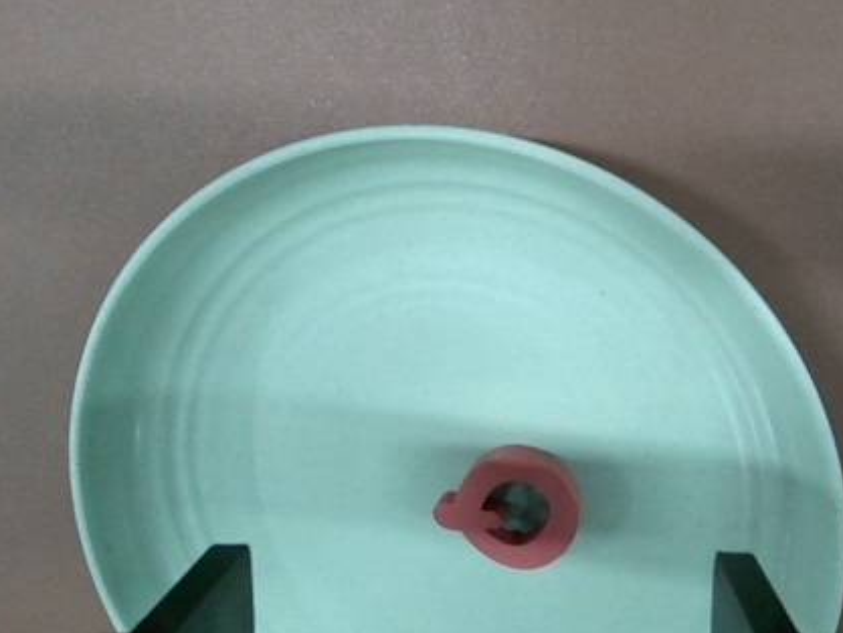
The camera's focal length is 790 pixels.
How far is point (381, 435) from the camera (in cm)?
21.7
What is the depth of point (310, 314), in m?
0.21
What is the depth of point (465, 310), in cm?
20.5
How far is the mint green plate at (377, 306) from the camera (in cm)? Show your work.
True span ~ 19.3 cm
Edges: (71, 448), (833, 448)
Span in the image = 833 - 71 = 762 px
Distance from the camera = focal length * true span / span in the image = 790 * 19.3 / 762 = 20.0 cm
